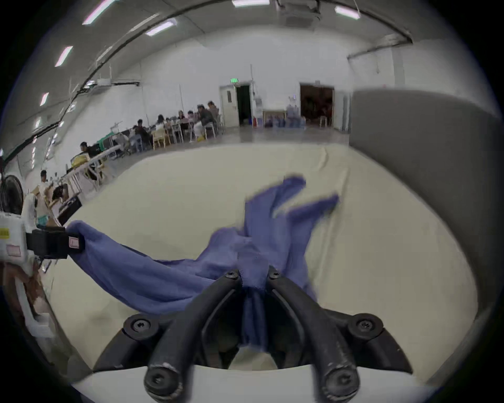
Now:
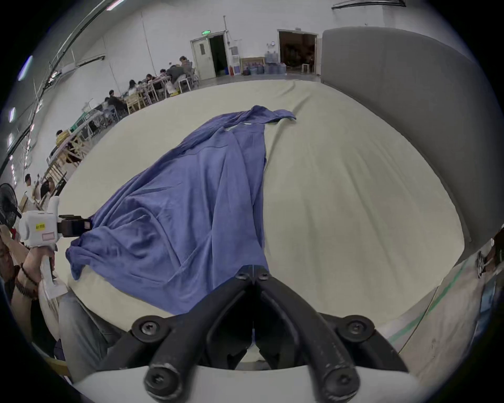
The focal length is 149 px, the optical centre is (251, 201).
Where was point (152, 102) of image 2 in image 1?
[177, 142]
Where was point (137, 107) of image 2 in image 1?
[163, 143]
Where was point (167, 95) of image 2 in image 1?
[192, 137]
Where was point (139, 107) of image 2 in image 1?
[164, 144]
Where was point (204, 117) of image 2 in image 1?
[238, 197]
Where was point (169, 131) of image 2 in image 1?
[196, 207]
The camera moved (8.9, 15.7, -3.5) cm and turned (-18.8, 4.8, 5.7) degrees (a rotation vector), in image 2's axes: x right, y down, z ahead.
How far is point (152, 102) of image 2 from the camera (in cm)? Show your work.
Same point in image 1: (177, 142)
Lens distortion: too large to triangulate
Estimated depth ~ 371.4 cm
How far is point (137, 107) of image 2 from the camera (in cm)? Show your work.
Same point in image 1: (163, 143)
Lens distortion: too large to triangulate
Estimated depth ~ 352.7 cm
